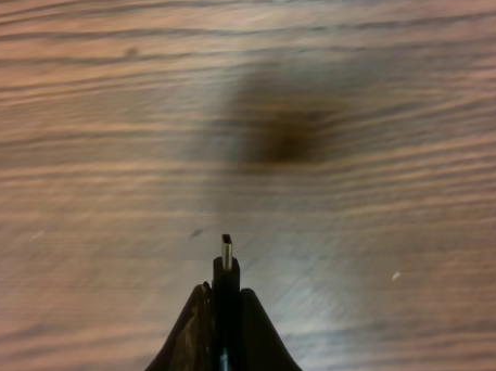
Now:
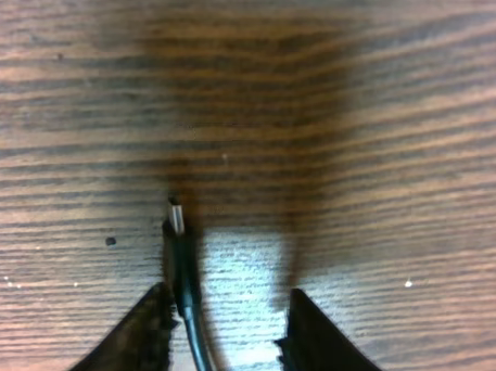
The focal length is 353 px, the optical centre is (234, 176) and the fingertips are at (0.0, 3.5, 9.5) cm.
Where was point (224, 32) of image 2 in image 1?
[274, 108]
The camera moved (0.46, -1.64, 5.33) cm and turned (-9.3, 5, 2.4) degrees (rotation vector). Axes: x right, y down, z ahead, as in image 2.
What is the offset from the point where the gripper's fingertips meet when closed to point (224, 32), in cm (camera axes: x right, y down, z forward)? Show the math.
Same point in image 1: (274, 108)
Lens distortion: small
With the camera's turn undone = (274, 108) rotated by (9.3, -5, -2.4) degrees = (240, 46)
Shift in x = 240 − 224 = 16 px
Pixels from centre = 240 − 234 = 6 px
Depth = (focal length × move right − pixels from centre × move ahead) / shift = (353 × 0.46 − 6 × 5.33) / 16 = (162.38 − 31.98) / 16 = 130.4 / 16 = 8.2 cm
Right of the camera = (x − centre x) × depth / focal length = (224 − 234) × 8.2 / 353 = -0.2 cm
Down from the camera = (y − centre y) × depth / focal length = (32 − 176) × 8.2 / 353 = -3.3 cm
From the fingertips = (right, down, depth) − fingertips = (-0.2, -3.3, 8.2) − (0.0, 3.5, 9.5) = (-0.2, -6.8, -1.3) cm
Is that point where the fingertips would close? no
